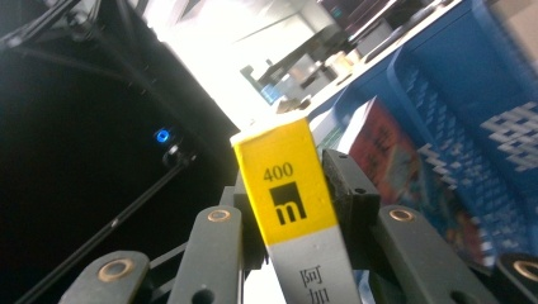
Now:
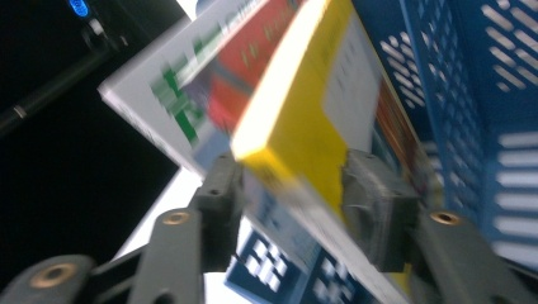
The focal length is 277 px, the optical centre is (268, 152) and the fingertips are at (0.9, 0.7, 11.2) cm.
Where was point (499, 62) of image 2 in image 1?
[508, 153]
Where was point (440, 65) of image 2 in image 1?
[463, 161]
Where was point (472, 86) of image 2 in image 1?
[498, 171]
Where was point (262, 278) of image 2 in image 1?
out of view
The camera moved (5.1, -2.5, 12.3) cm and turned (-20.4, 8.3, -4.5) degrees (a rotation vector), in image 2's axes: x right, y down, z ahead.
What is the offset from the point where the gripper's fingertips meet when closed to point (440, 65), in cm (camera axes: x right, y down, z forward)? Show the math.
In image 1: (463, 161)
Lens distortion: small
Corrected for the turn = (463, 161) rotated by (20.4, -8.3, 4.5) degrees = (417, 76)
Shift in x = 417 - 440 = -23 px
Pixels from centre = 417 - 268 = 149 px
Depth = (focal length · move right - pixels from centre · move ahead) / shift = (277 · 5.1 - 149 · 12.3) / (-23) = (1412.7 - 1832.7) / (-23) = -420 / (-23) = 18.3 cm
Right of the camera = (x - centre x) · depth / focal length = (440 - 268) · 18.3 / 277 = 11.4 cm
Down from the camera = (y - centre y) · depth / focal length = (65 - 152) · 18.3 / 277 = -5.7 cm
Offset = (right, down, depth) - fingertips = (11.4, -5.7, 18.3) - (0.9, 0.7, 11.2) = (10.5, -6.4, 7.1) cm
If I closed now, would that point be between the fingertips? no
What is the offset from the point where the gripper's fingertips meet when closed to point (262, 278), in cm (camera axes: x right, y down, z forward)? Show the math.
In image 1: out of view, so can't triangulate
Depth ≈ 27.7 cm
Right of the camera = (x - centre x) · depth / focal length = (262 - 268) · 27.7 / 277 = -0.6 cm
Down from the camera = (y - centre y) · depth / focal length = (278 - 152) · 27.7 / 277 = 12.6 cm
Offset = (right, down, depth) - fingertips = (-0.6, 12.6, 27.7) - (0.9, 0.7, 11.2) = (-1.5, 11.9, 16.5) cm
If I closed now, would that point be between the fingertips? no
